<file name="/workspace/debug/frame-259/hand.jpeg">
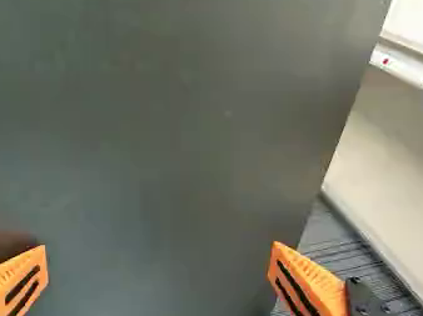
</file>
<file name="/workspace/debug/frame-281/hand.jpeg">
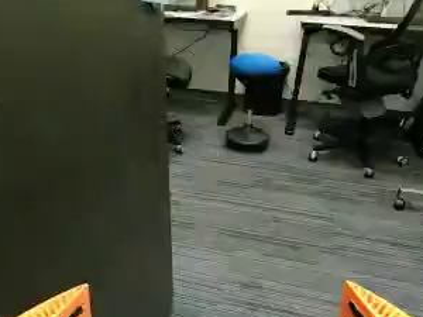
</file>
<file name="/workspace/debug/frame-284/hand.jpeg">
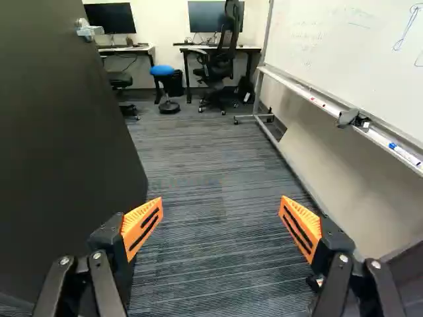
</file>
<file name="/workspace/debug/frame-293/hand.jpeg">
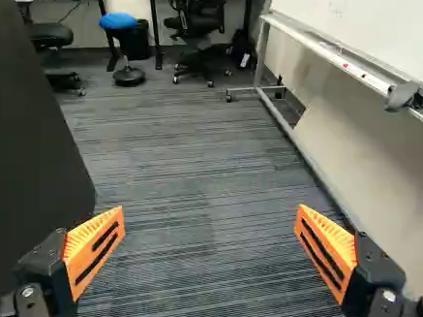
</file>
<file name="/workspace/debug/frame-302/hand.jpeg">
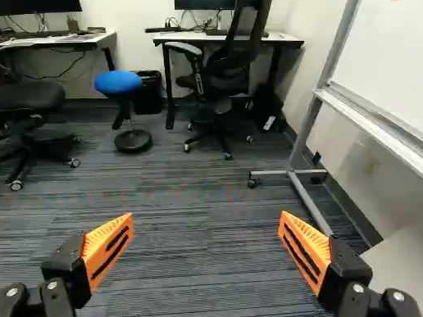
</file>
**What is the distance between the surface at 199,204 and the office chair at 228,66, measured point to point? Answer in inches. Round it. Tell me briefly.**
About 37 inches.

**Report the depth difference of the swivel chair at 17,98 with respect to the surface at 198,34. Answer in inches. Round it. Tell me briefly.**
-27 inches.

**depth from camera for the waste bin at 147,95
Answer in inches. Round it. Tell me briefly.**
Around 86 inches.

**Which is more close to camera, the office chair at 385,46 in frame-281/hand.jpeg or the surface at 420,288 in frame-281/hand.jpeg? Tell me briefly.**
The surface at 420,288 in frame-281/hand.jpeg is closer.

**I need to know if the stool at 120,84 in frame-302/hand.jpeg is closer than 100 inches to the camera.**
yes

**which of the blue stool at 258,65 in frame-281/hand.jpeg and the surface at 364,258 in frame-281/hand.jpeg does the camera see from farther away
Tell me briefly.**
My answer is the blue stool at 258,65 in frame-281/hand.jpeg.

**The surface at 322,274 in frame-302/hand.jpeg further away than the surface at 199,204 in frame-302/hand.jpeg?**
no

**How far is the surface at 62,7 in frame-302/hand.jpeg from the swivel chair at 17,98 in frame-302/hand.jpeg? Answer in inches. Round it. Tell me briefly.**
approx 42 inches

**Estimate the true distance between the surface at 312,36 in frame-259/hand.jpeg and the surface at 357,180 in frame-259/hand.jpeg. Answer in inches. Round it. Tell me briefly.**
Roughly 44 inches.

